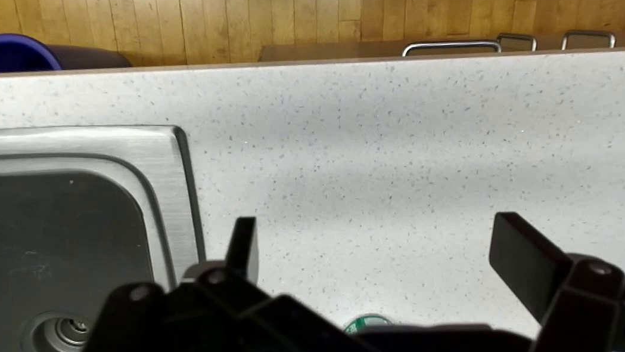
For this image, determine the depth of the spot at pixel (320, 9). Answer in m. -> 1.136 meters.
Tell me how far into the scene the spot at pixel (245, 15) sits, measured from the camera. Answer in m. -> 1.125 meters.
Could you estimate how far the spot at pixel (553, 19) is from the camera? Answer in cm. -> 120.3 centimeters.
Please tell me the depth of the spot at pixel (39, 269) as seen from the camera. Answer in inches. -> 20.5 inches.
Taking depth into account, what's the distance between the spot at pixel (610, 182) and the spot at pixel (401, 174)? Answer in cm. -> 18.7 centimeters.
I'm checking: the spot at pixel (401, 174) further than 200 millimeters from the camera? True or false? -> True.
